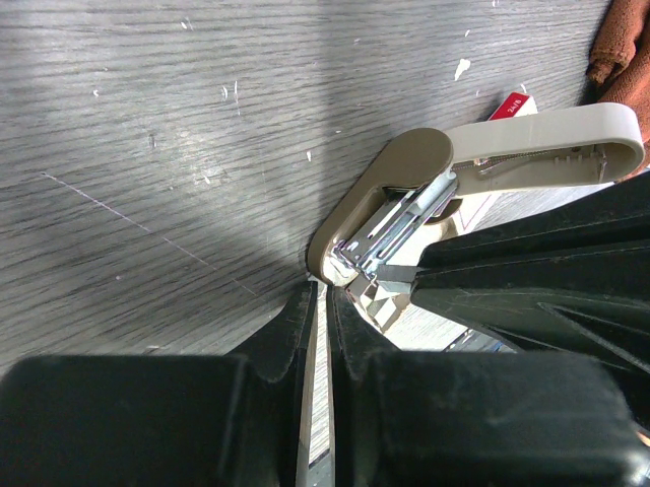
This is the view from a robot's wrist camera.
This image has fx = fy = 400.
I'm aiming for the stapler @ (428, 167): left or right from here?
Right
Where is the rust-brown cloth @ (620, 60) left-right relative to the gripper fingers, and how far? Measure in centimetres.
17.6cm to the right
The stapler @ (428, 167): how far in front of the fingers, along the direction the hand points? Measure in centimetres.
2.3cm
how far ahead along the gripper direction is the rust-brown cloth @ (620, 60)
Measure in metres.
0.151m
